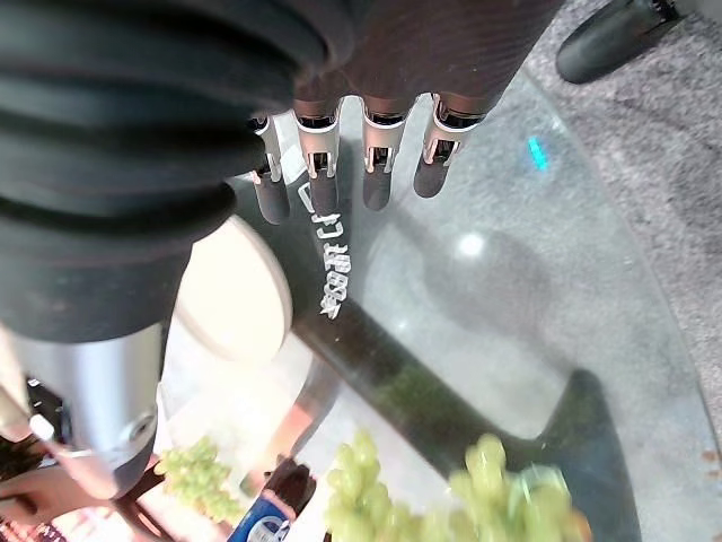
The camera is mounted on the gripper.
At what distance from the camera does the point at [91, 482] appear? 0.073 meters.
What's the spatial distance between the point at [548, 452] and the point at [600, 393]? 0.077 meters.
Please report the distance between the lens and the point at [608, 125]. 0.502 meters.
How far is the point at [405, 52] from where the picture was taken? 0.070 meters.
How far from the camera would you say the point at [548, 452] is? 0.306 meters.
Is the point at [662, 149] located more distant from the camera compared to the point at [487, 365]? Yes.
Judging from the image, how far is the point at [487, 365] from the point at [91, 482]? 0.285 meters.
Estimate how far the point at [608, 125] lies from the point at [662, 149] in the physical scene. 0.076 meters.
